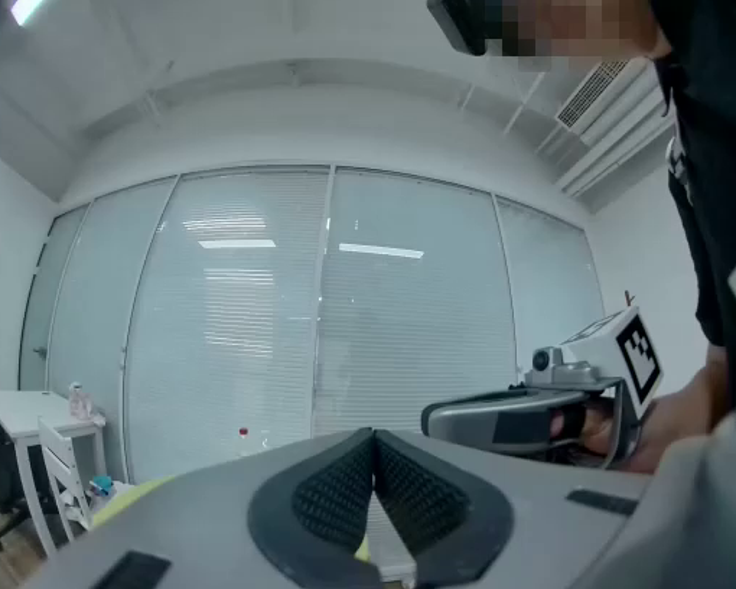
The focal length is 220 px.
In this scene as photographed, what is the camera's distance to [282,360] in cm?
95.5

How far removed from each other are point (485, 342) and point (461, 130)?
6.015ft

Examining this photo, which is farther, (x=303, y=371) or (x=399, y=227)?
(x=399, y=227)

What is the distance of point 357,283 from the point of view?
110.3cm

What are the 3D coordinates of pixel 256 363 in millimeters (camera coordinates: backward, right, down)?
(-939, -536, 317)

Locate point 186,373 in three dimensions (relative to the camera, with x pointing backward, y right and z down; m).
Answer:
(-0.880, -0.929, 0.375)

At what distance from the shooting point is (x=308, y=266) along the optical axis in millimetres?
1109

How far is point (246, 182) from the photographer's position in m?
1.254

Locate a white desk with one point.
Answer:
(32, 417)

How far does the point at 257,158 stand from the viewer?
4.304 ft

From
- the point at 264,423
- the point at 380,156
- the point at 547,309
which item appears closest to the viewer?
the point at 264,423

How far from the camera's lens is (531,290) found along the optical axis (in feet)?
3.991

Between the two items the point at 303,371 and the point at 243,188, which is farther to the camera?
the point at 243,188

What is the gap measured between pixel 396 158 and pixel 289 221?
0.867 metres

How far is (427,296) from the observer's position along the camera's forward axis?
3.678 feet

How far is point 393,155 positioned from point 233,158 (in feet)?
3.677

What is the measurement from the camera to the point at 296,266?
1104mm

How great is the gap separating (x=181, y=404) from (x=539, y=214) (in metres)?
2.704
